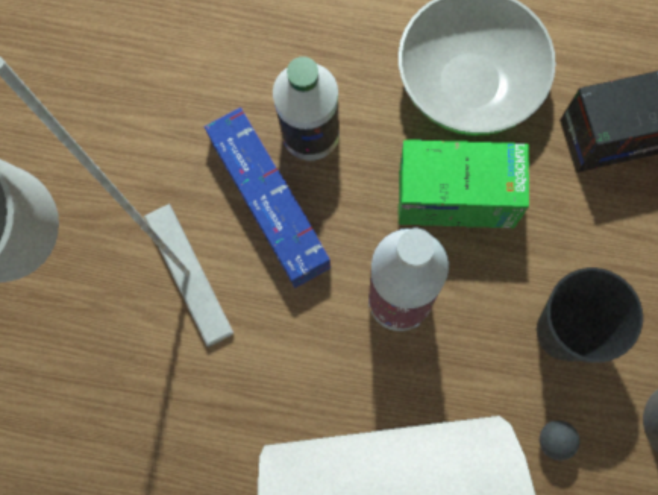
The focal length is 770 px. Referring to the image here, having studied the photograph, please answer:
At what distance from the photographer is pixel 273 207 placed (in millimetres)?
811

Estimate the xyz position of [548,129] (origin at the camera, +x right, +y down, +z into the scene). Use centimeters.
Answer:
(24.7, -13.2, 86.6)

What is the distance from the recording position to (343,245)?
83.8cm

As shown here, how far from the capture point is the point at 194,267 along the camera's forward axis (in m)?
0.82

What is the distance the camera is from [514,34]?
2.867 feet

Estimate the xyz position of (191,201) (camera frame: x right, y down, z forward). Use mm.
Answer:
(-151, -51, 857)

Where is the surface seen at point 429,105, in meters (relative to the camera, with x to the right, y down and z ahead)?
(0.113, -0.158, 0.863)

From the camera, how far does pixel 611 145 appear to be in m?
0.79

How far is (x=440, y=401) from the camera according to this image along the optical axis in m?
0.79

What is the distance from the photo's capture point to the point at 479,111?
86.9 centimetres

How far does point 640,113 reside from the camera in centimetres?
78.3

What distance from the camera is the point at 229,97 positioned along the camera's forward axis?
0.89 m
